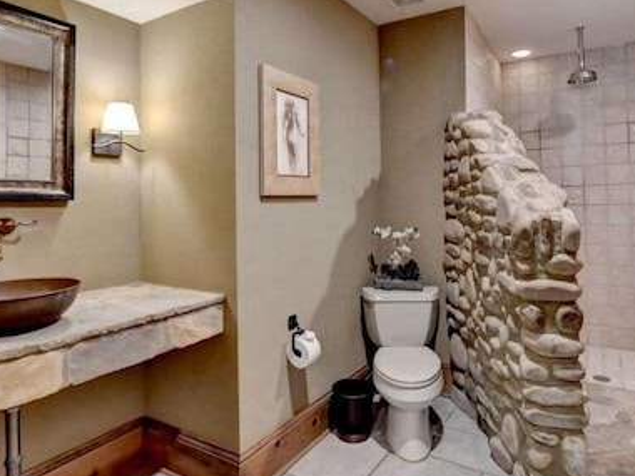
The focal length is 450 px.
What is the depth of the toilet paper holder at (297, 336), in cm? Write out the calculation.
Edges: (294, 313), (298, 358)
Actual size ~ 22.9 cm
Size in the image = sqrt((298 - 294)**2 + (358 - 313)**2) = 45 px
Depth = focal length * actual size / size in the image = 450 * 22.9 / 45 = 229.0 cm
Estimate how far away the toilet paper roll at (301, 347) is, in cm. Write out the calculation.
Edges: (303, 329), (303, 369)
Actual size ~ 19.5 cm
Size in the image = 369 - 329 = 40 px
Depth = focal length * actual size / size in the image = 450 * 19.5 / 40 = 219.4 cm
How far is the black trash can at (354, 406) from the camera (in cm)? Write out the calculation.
Edges: (352, 377), (352, 443)
Actual size ~ 36.5 cm
Size in the image = 443 - 377 = 66 px
Depth = focal length * actual size / size in the image = 450 * 36.5 / 66 = 248.9 cm
